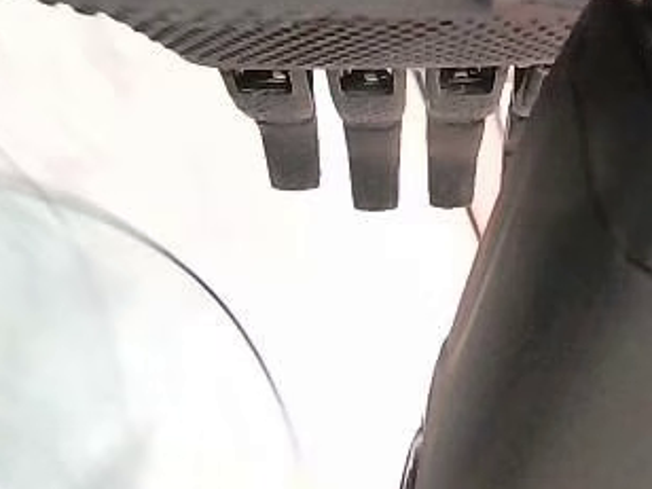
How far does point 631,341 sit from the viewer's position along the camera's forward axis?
0.182 feet

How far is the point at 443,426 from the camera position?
78 mm

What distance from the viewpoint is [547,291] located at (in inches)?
2.33

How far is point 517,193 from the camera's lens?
64 millimetres

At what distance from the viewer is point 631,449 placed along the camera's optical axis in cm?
6.2

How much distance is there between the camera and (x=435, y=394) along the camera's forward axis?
0.269 ft

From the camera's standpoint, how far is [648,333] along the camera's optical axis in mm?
55

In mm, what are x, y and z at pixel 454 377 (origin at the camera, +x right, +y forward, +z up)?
(15, 76, -16)

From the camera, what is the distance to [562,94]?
59 mm

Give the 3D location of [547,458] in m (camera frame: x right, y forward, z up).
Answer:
(0.023, 0.065, -0.023)

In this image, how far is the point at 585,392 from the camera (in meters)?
0.060

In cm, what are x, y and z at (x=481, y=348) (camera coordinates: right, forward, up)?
(1.7, 6.9, -1.2)
